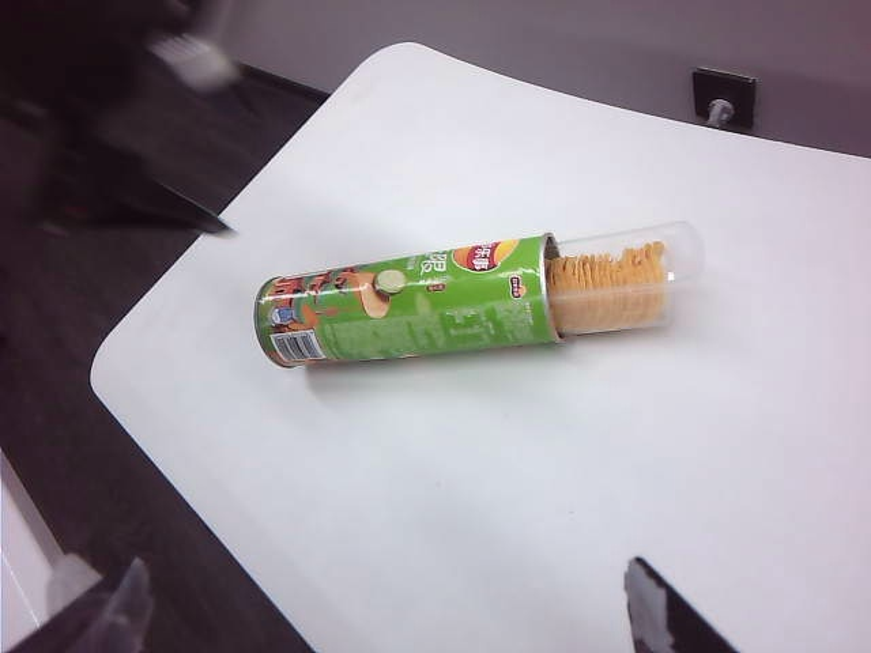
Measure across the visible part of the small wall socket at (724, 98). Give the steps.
Actual size: about 8.5 cm
Endpoints: (694, 96), (754, 100)
Size in pixels = sqrt((754 - 694)^2 + (100 - 96)^2) = 60 px
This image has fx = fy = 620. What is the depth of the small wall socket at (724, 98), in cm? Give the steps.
Depth = focal length * actual size / size in pixels = 620 * 8.5 / 60 = 87.8 cm
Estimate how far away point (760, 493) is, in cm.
32.2
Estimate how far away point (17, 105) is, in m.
0.269
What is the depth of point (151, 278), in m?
1.751
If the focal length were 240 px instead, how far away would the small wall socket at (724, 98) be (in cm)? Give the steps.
Depth = focal length * actual size / size in pixels = 240 * 8.5 / 60 = 34.0 cm
